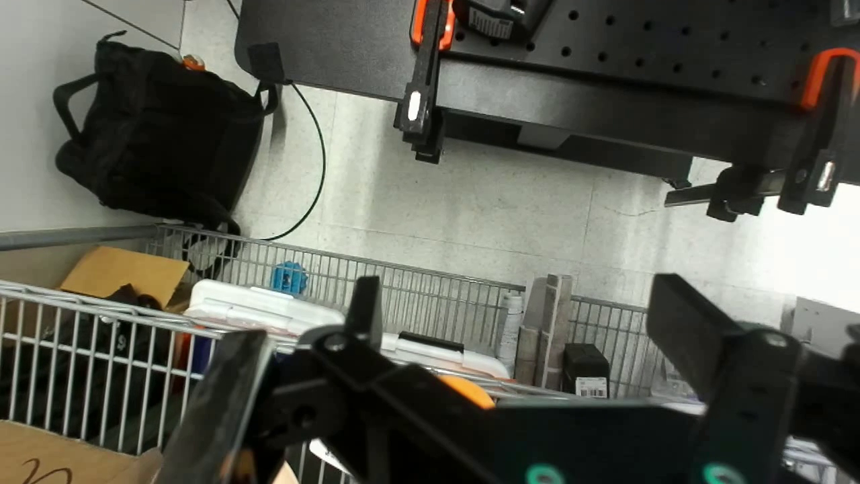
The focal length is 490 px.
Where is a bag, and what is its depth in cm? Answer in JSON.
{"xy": [168, 134], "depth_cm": 86.7}
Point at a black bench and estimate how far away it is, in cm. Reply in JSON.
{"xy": [591, 101], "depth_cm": 35.3}
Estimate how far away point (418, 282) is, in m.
1.109
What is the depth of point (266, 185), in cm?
121.2
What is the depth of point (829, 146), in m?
0.295
